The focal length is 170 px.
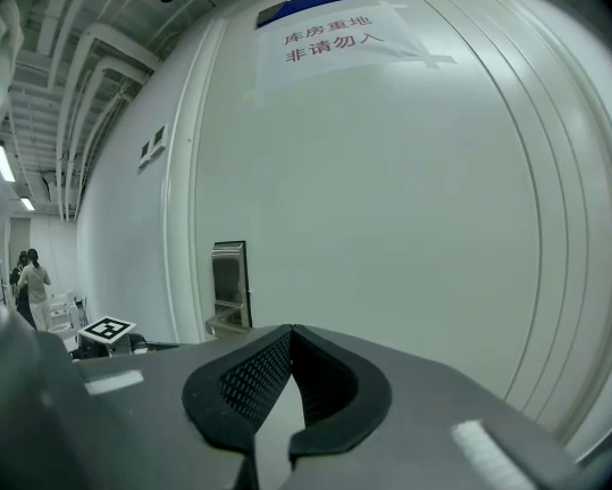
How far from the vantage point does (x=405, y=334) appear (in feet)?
0.60

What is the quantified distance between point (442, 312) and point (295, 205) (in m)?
0.23

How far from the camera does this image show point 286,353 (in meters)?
0.09

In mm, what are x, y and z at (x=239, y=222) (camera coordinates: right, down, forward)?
(-106, -36, 259)

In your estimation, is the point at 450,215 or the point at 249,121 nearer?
the point at 450,215

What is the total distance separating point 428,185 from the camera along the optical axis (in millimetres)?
173

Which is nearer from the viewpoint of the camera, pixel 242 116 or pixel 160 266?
pixel 242 116

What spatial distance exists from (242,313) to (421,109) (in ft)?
1.27

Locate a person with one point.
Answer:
(33, 273)

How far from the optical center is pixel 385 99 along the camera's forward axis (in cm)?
18.1

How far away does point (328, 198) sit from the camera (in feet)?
0.70

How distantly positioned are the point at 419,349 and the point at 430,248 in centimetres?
12.7

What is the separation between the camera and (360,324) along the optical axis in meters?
0.20

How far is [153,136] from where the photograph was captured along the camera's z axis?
37.9cm

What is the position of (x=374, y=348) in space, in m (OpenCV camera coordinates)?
(0.036, 0.053, 0.078)

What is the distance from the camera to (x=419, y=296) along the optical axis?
0.18m

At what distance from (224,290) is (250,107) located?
32.6 centimetres

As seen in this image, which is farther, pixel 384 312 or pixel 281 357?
pixel 384 312
